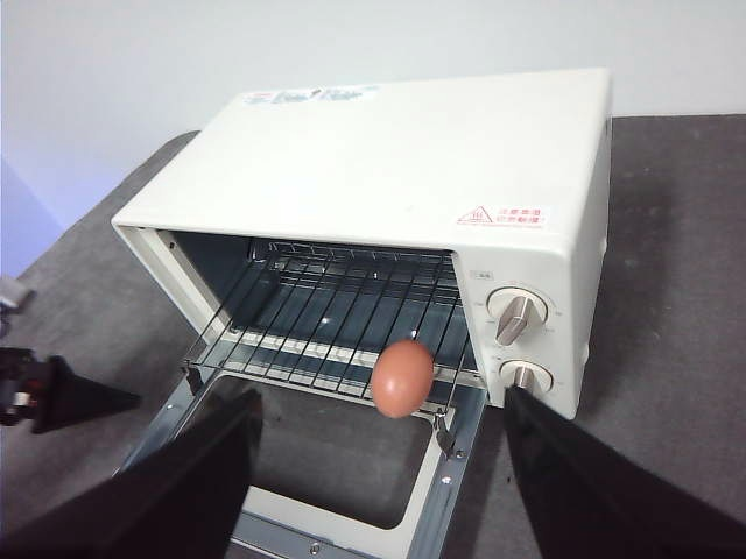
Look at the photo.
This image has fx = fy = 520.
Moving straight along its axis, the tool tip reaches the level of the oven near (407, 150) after 28.6 centimetres.
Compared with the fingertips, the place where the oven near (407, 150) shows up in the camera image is higher.
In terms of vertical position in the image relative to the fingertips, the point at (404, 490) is further down.
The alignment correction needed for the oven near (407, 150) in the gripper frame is 1.8 centimetres right and 2.0 centimetres up.
